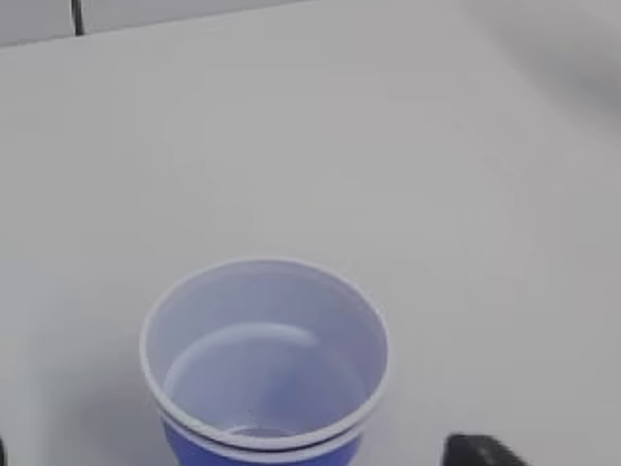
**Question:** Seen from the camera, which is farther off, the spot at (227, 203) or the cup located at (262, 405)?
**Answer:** I'd go with the spot at (227, 203).

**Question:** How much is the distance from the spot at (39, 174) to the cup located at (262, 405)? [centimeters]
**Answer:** I'd say 20.9cm.

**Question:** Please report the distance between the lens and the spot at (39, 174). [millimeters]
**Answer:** Close to 455mm.

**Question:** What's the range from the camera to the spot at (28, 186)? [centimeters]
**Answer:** Roughly 44.9cm.

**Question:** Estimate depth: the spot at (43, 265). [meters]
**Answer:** The camera is 0.409m from the spot at (43, 265).

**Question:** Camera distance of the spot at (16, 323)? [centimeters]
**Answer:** That's 38.4cm.

